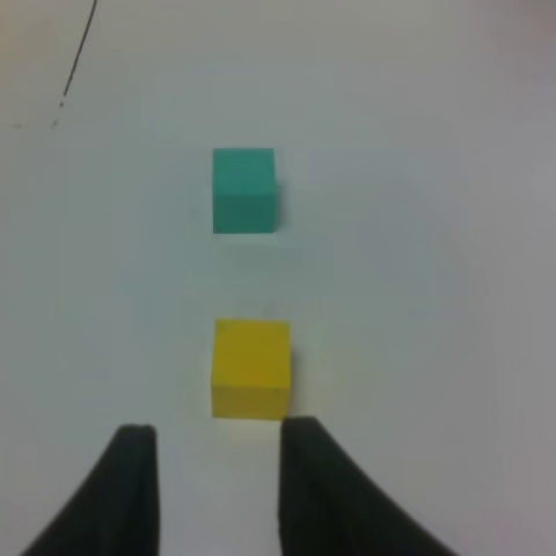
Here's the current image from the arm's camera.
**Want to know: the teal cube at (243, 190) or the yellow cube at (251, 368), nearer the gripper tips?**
yellow cube

